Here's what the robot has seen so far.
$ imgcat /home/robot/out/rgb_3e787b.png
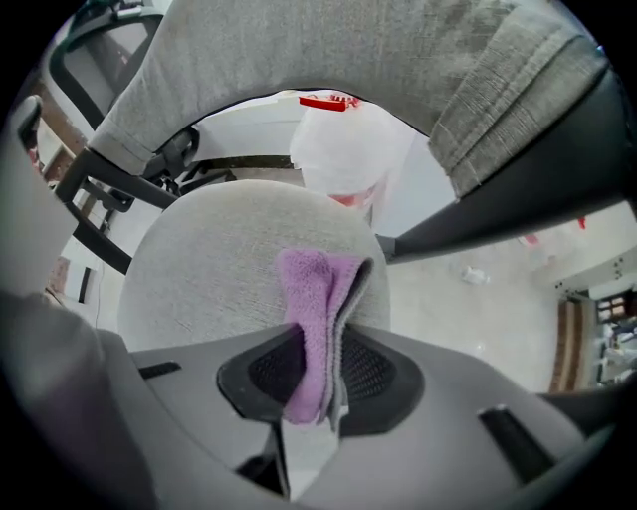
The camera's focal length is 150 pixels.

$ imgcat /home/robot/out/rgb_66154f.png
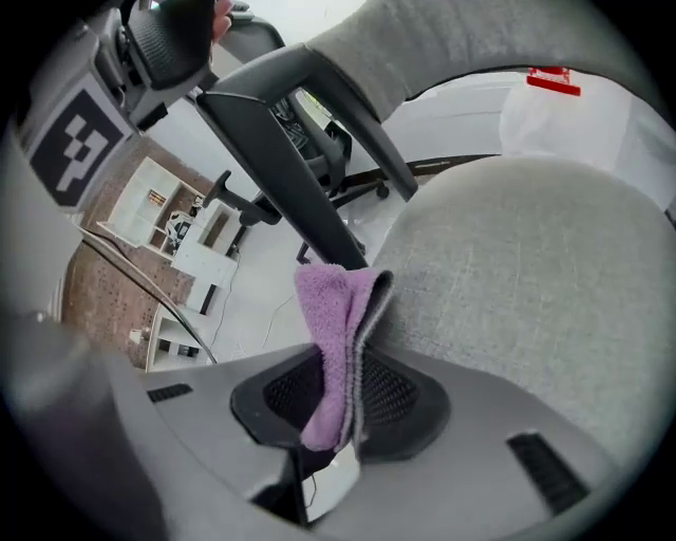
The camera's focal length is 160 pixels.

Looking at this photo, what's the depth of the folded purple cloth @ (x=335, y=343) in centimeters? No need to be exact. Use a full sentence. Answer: Measured from the camera, the folded purple cloth @ (x=335, y=343) is 9 centimetres away.
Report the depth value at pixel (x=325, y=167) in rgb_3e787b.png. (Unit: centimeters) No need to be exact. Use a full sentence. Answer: From the lens, pixel (x=325, y=167) in rgb_3e787b.png is about 35 centimetres away.
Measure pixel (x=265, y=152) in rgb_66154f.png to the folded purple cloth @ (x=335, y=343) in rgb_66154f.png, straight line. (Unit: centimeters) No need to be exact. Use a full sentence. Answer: The vector from pixel (x=265, y=152) in rgb_66154f.png to the folded purple cloth @ (x=335, y=343) in rgb_66154f.png has a length of 13 centimetres.
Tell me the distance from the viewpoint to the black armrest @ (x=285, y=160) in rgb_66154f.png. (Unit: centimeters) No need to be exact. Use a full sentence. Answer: The distance between the lens and the black armrest @ (x=285, y=160) in rgb_66154f.png is 9 centimetres.
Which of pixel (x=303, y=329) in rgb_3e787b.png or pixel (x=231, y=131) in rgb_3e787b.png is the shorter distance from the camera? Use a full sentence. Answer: Between pixel (x=303, y=329) in rgb_3e787b.png and pixel (x=231, y=131) in rgb_3e787b.png, the lens is nearest to pixel (x=303, y=329) in rgb_3e787b.png.
